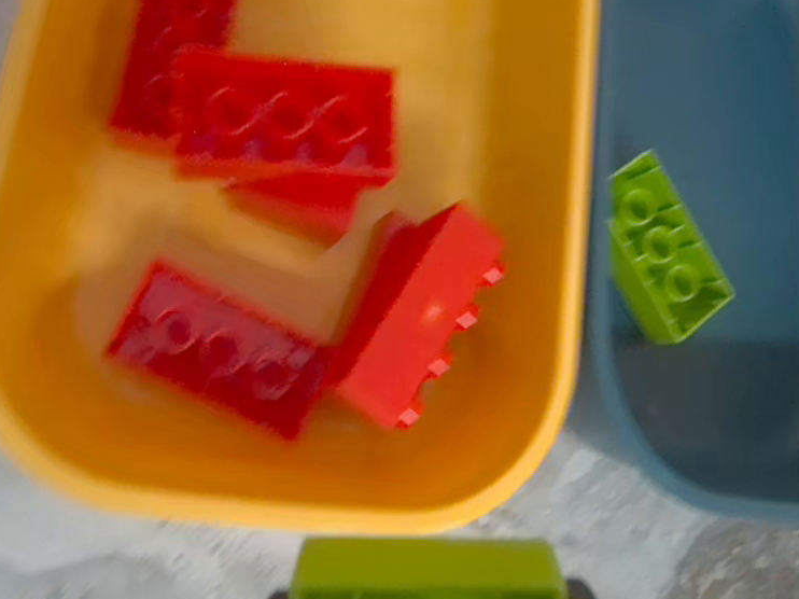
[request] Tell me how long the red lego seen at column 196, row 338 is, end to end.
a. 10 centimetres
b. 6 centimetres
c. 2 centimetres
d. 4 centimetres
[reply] b.
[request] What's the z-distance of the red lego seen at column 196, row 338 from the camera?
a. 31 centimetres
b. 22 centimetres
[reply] b.
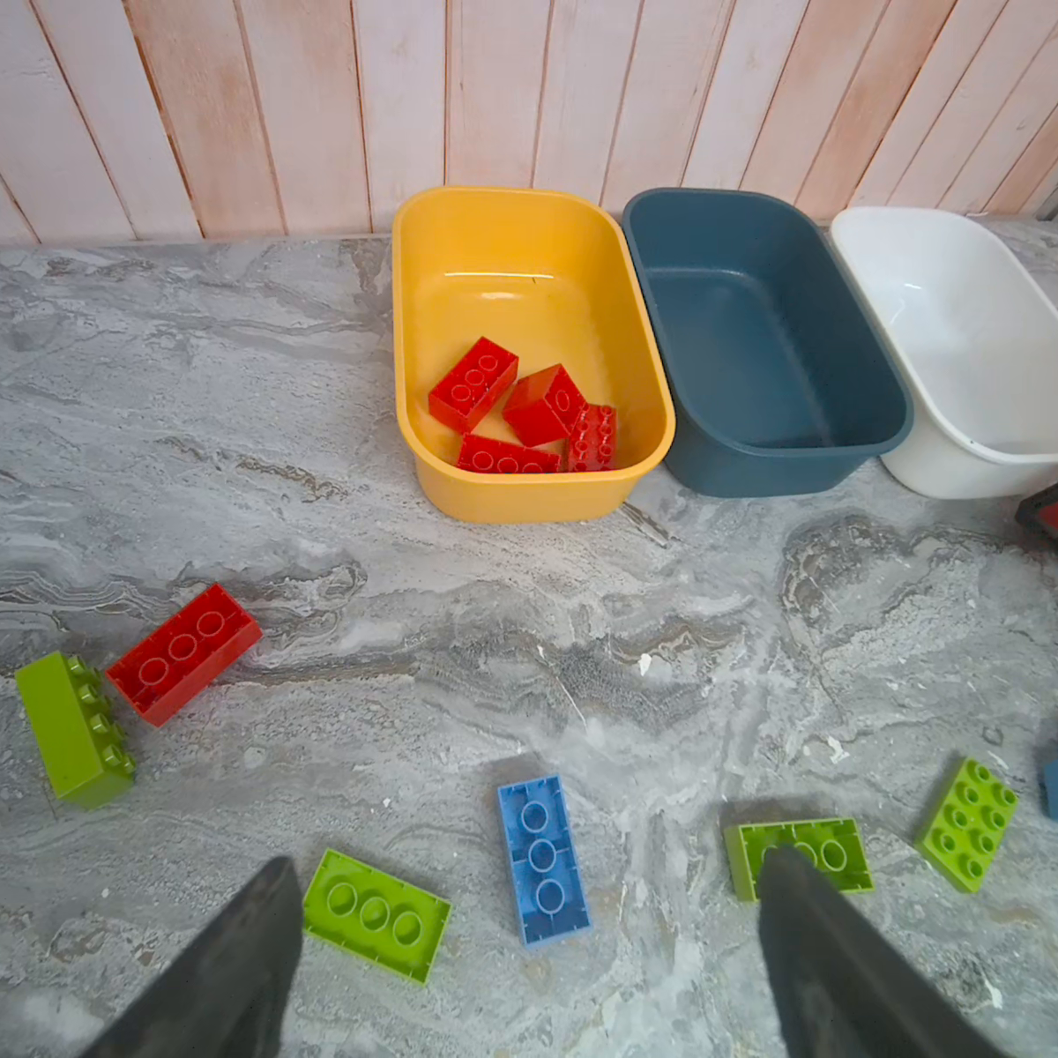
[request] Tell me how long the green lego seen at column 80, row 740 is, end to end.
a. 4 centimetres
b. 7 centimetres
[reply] b.
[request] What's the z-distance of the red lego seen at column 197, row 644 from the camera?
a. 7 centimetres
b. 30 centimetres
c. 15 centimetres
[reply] b.
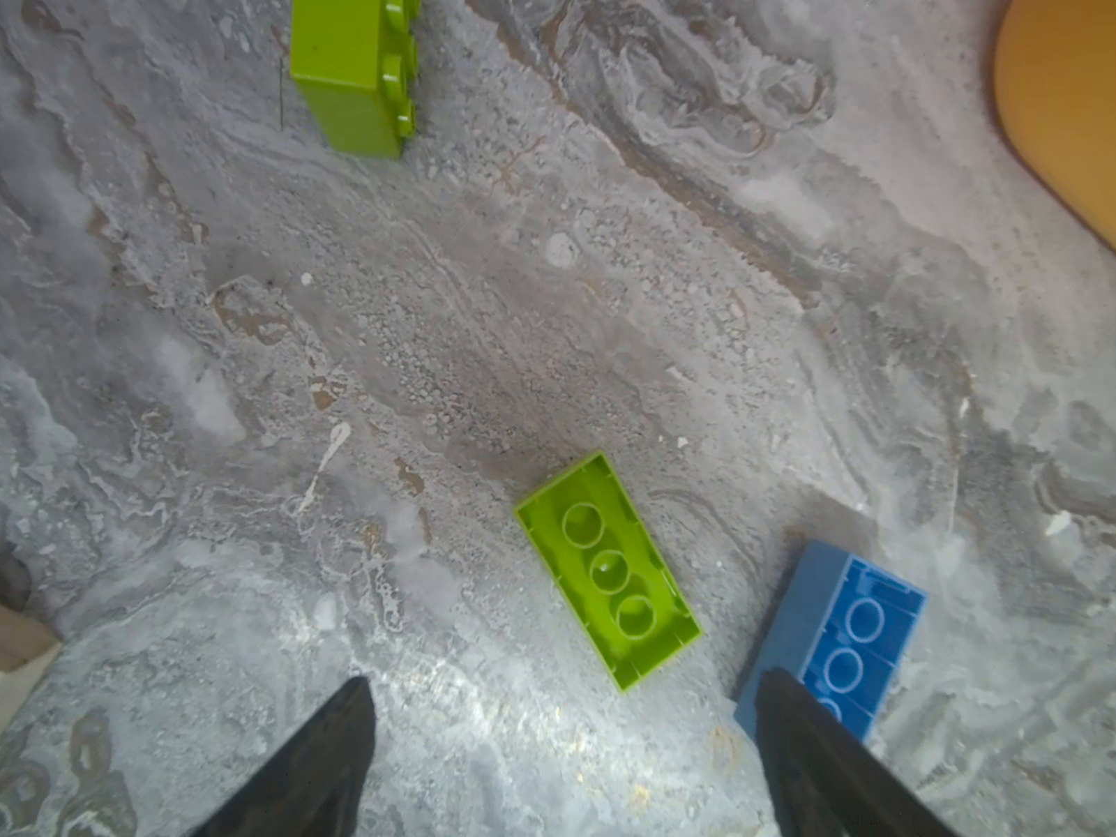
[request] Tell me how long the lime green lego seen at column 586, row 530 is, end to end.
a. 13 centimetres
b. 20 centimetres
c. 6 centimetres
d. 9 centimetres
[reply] c.
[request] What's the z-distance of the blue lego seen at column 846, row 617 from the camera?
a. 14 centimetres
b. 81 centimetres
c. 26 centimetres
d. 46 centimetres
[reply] a.
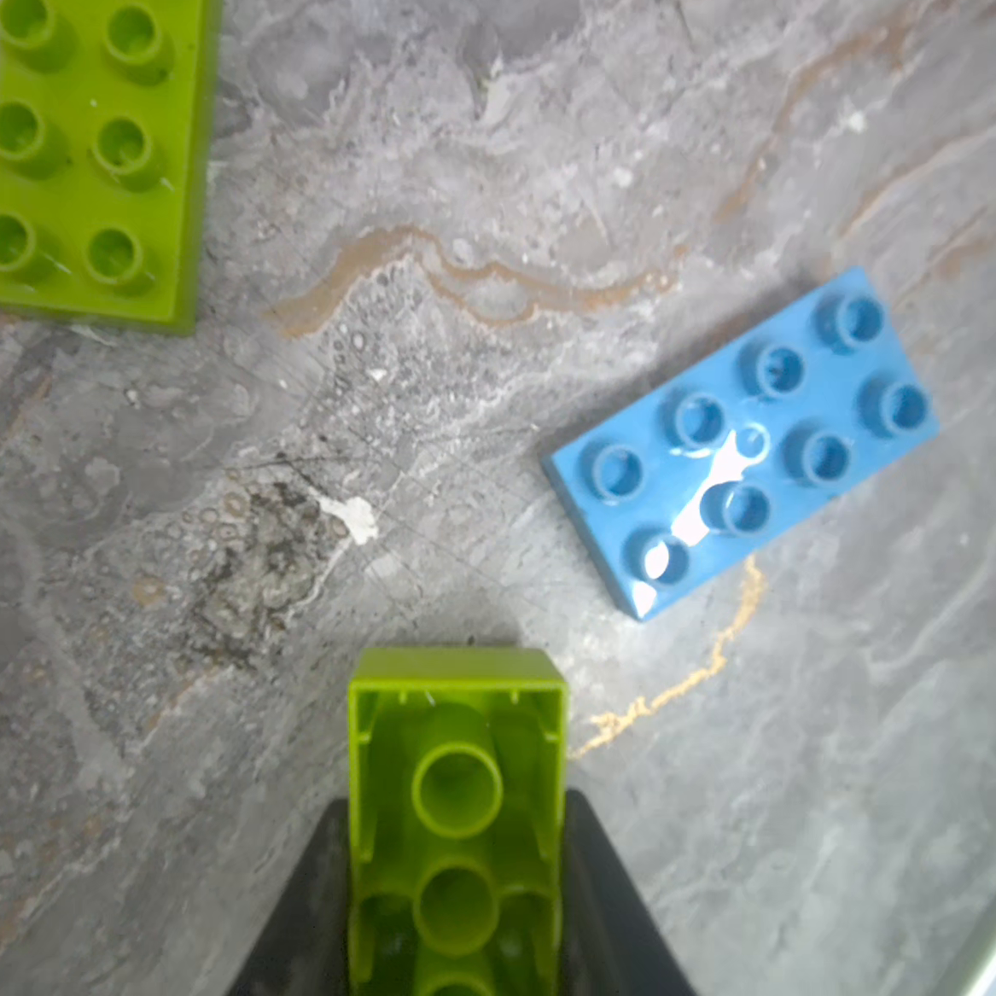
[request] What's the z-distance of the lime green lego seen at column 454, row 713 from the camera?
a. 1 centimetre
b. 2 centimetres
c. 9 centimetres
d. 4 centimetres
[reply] c.
